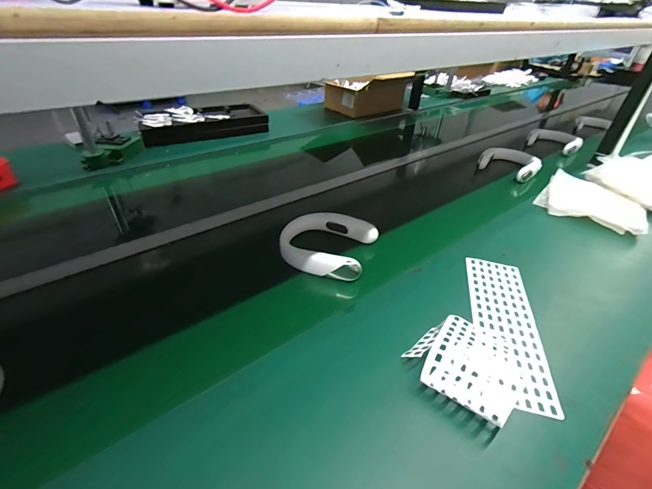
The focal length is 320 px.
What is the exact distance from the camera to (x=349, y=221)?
0.816 metres

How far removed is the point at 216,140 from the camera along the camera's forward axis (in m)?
1.257

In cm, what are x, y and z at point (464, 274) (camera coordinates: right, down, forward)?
(29.7, 6.5, 69.8)

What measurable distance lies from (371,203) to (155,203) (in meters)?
1.198

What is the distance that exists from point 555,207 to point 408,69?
958 mm

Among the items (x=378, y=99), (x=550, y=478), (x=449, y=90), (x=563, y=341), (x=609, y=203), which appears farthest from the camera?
(x=449, y=90)

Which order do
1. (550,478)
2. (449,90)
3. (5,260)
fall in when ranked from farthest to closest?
(449,90) > (5,260) > (550,478)

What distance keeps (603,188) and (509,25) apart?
0.787 metres

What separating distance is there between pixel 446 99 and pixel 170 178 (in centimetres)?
168.9

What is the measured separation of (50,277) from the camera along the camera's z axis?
66.2 centimetres

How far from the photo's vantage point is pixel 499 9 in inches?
44.86

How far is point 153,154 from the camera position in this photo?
3.805 ft

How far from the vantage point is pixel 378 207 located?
6.719ft

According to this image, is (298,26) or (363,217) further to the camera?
(363,217)

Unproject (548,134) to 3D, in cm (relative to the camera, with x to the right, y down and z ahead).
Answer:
(96.3, -47.6, 140.6)

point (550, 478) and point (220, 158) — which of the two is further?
point (220, 158)

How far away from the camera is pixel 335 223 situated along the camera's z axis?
0.786 metres

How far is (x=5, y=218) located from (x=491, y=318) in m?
1.301

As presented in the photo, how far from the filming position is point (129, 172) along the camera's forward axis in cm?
110.2

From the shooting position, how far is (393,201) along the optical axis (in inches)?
82.52

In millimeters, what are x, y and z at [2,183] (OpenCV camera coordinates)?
(-965, -182, 967)

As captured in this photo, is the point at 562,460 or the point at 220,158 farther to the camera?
the point at 220,158

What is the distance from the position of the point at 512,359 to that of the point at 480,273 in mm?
216
